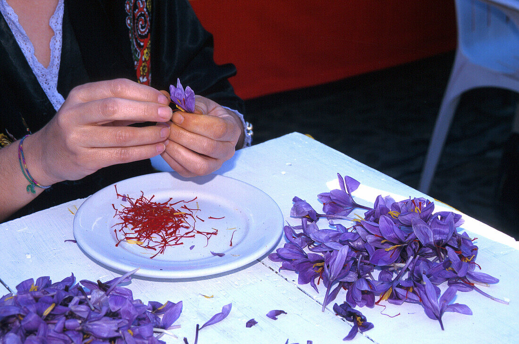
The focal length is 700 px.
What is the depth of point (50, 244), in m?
0.780
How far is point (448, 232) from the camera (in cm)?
70.9
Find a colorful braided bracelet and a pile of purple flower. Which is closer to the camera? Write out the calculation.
Colorful braided bracelet: pixel (27, 170), depth ≈ 87.3 cm
Pile of purple flower: pixel (383, 250), depth ≈ 71.1 cm
Comparison: 71.1 < 87.3
Closer: pile of purple flower
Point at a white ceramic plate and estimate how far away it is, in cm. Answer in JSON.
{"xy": [182, 259], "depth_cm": 75.6}
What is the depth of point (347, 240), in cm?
73.0
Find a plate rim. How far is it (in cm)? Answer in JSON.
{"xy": [178, 272], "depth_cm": 69.9}
